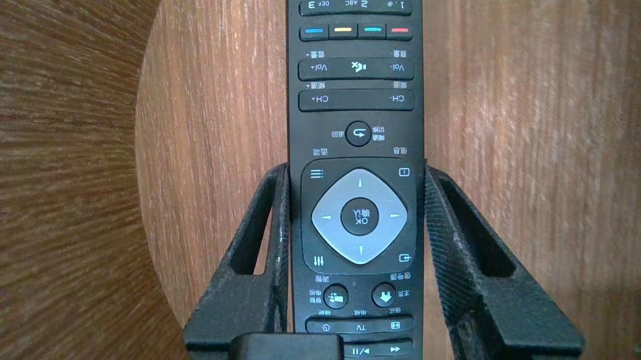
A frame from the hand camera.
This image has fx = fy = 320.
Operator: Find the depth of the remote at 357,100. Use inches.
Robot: 4.4 in
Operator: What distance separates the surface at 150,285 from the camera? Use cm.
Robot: 16.0 cm
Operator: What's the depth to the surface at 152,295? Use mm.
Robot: 160 mm
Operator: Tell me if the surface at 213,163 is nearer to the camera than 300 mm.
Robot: yes
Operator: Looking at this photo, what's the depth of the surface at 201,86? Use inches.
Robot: 6.0 in
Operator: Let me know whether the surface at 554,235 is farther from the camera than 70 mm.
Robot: yes
